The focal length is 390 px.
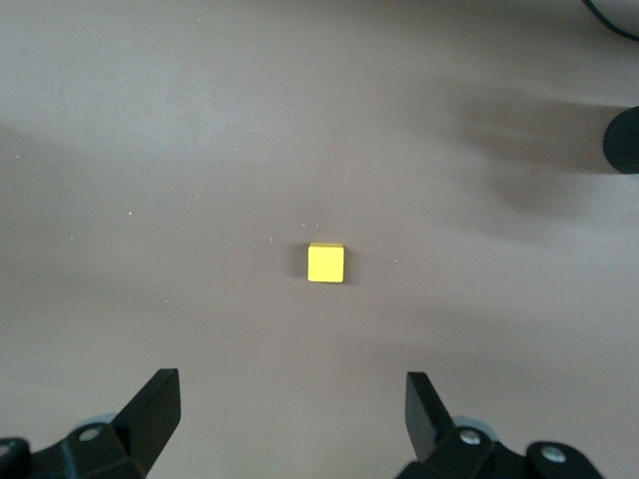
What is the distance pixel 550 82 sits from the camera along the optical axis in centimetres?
55.1

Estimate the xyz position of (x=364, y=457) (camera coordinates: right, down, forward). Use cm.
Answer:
(7.1, 35.6, 63.1)

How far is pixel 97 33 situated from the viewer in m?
0.559

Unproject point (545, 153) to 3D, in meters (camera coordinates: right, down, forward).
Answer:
(0.329, -0.129, 0.564)

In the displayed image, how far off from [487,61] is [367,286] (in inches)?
14.63

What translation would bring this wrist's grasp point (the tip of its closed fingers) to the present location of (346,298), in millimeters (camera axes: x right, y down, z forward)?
(49, 30, 435)

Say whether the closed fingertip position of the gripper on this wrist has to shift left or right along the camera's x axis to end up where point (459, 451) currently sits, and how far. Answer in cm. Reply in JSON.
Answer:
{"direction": "right", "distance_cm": 4.6}

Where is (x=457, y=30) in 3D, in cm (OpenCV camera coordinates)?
(19.4, -30.1, 54.6)

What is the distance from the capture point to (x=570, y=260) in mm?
582

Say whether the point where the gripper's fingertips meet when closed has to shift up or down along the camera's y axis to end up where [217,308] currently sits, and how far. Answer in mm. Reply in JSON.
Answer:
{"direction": "down", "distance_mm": 47}

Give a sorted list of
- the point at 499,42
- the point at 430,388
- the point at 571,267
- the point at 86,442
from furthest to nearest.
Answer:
the point at 571,267
the point at 499,42
the point at 430,388
the point at 86,442

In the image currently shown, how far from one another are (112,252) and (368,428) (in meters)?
0.495

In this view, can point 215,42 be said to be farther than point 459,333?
No

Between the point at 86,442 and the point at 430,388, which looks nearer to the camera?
the point at 86,442

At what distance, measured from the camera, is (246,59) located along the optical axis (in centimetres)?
55.8

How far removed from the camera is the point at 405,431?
623 millimetres

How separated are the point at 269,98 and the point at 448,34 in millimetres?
273

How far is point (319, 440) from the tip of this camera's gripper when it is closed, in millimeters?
536

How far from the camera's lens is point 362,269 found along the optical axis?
0.592 meters

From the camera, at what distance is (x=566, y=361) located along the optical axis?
602mm

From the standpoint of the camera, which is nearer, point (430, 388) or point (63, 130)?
point (430, 388)

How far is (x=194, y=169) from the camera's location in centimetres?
58.0

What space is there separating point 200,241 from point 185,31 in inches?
12.14

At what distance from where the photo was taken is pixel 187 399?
62.5 centimetres

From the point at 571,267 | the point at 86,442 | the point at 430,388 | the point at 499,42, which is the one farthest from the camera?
the point at 571,267

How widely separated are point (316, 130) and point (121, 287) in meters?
0.390

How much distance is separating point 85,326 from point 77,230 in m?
0.156
